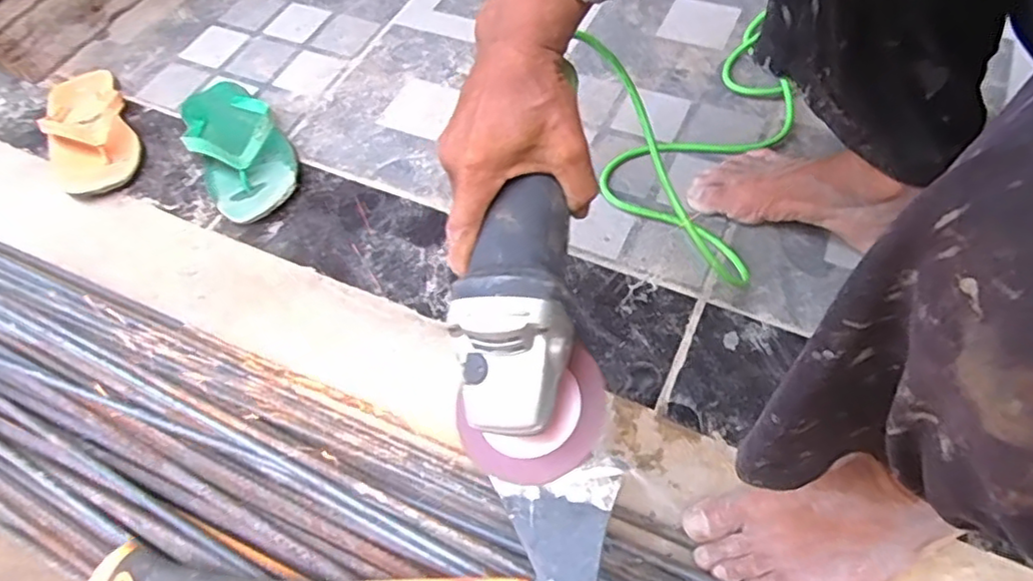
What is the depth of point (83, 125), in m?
0.740
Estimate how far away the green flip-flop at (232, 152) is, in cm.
71.6
